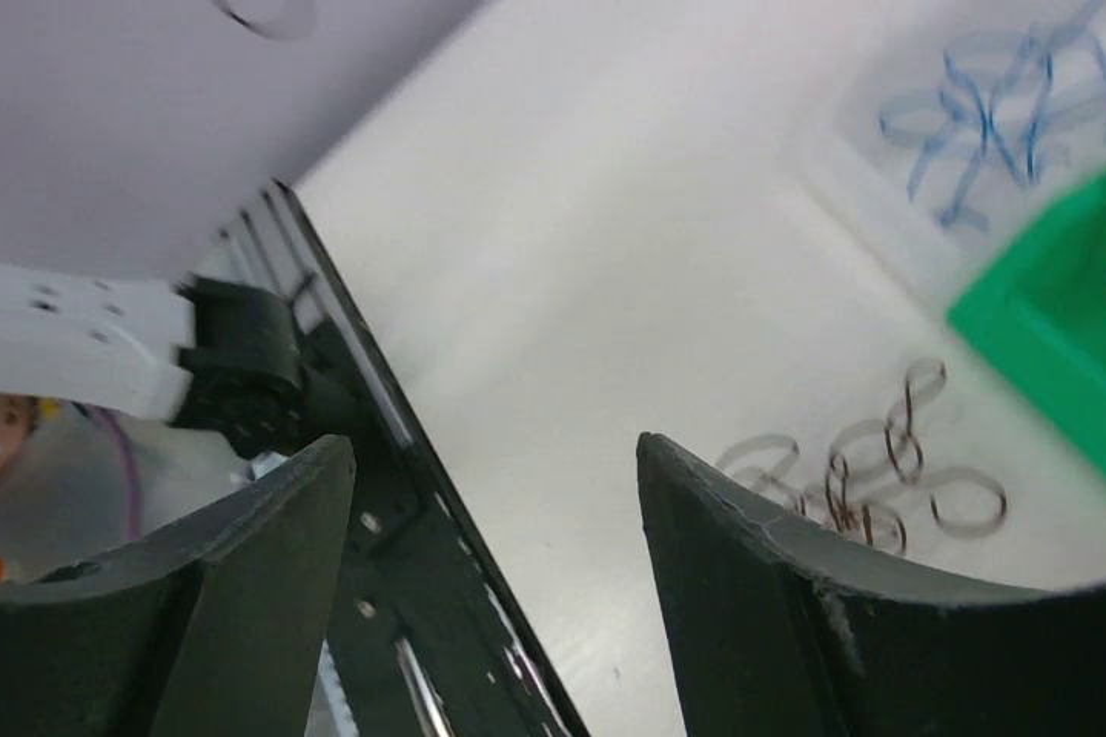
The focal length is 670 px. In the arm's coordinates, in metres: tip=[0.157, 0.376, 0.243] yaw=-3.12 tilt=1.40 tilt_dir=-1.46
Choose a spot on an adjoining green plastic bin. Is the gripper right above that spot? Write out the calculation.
Adjoining green plastic bin: at (1082, 306)
Spot straight below the gripper: (711, 593)
Error right in the image: about 0.180 m
Error up in the image: about 0.106 m
Image right, in the arm's axes = (cos(yaw), sin(yaw)) = (cos(-3.12), sin(-3.12)) = (-1.000, -0.022)
Image up, in the arm's axes = (-sin(yaw), cos(yaw)) = (0.022, -1.000)
Move = error right * image right + error up * image up = 0.180 * (-1.000, -0.022) + 0.106 * (0.022, -1.000) = (-0.178, -0.110) m
Target = tip + move = (0.157, 0.376) + (-0.178, -0.110) = (-0.021, 0.266) m
Distance to move = sqrt((-0.178)^2 + (-0.110)^2) = 0.209 m
Lined up (within 0.02 m)? 0.209 >= 0.02, so no
